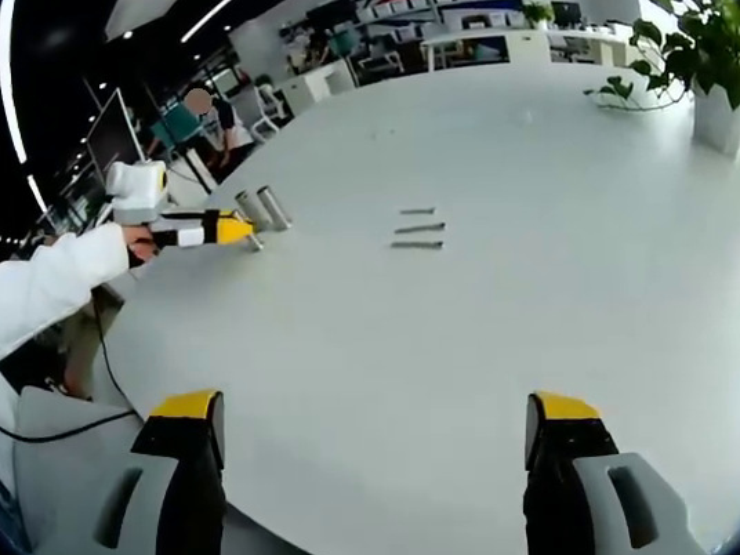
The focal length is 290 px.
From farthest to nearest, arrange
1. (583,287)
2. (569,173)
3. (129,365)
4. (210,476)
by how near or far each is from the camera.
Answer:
(129,365)
(569,173)
(583,287)
(210,476)

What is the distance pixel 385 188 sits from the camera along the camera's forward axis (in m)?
0.370

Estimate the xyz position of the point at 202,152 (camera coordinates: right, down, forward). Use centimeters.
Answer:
(-135.6, -100.8, 194.8)

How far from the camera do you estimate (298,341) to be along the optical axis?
248 millimetres

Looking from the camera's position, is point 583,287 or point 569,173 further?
point 569,173

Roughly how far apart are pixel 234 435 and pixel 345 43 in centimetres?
424.5

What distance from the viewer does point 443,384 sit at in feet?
0.599

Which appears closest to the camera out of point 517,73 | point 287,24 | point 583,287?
point 583,287

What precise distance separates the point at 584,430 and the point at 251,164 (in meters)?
0.809

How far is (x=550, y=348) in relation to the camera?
169mm

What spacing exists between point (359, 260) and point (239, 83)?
568.8cm

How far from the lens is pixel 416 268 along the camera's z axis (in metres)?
0.260

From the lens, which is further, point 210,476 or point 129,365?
point 129,365

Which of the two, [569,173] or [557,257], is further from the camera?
[569,173]

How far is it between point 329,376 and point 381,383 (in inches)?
1.69

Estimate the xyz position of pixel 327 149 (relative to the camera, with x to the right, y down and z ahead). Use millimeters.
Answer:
(-84, -258, 551)

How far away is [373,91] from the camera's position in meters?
0.835

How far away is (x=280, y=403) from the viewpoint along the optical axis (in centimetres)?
21.1

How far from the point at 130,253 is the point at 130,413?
0.692 feet

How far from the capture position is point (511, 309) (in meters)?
0.200

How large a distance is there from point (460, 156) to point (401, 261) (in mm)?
202

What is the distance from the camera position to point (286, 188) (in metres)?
0.486

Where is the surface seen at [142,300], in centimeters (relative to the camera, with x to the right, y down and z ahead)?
(-41.8, 4.6, 42.4)
